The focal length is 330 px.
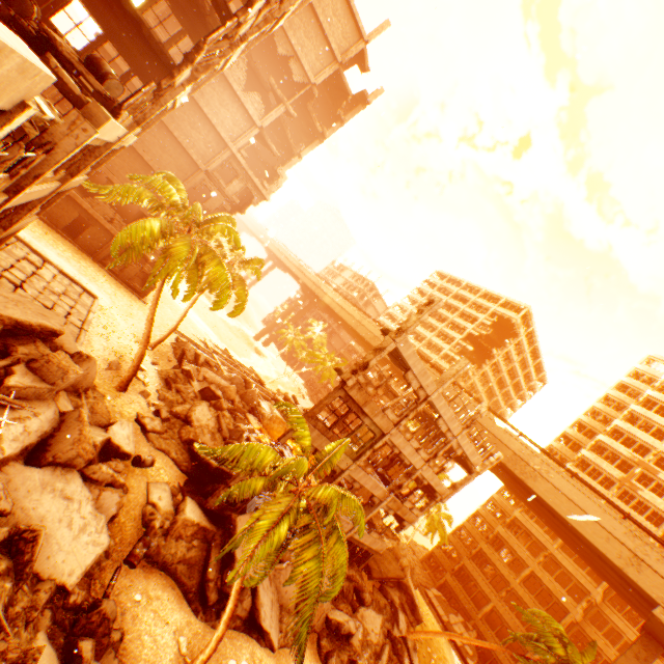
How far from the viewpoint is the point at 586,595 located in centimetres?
3547

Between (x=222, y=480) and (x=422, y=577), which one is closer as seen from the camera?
(x=222, y=480)

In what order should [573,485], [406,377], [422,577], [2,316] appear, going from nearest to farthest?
[2,316] < [406,377] < [573,485] < [422,577]

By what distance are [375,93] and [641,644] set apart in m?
53.0

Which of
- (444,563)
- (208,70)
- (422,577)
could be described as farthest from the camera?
(444,563)

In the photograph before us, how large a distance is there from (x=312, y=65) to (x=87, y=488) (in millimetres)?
34561

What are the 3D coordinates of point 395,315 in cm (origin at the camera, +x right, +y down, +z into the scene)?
(1468, -370, 7638)

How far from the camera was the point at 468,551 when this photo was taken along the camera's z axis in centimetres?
4731

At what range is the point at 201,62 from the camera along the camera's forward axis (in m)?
11.8

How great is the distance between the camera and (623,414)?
44.0 metres

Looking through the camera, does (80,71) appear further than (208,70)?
No

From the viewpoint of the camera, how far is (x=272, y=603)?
15.1 metres

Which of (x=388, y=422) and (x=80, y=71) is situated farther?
(x=388, y=422)

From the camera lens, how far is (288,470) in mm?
8984

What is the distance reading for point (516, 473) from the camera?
30.7 metres

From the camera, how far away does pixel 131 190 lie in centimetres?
1669

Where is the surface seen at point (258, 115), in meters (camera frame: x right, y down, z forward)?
(-6.42, -19.00, 29.16)

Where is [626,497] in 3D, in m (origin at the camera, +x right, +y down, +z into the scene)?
(34.41, 19.36, 38.84)

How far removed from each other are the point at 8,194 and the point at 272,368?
2541 inches

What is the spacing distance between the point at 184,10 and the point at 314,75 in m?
17.8

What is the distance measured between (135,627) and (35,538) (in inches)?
198

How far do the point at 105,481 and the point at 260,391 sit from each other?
2617 centimetres

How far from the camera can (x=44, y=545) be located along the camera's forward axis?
9180 mm
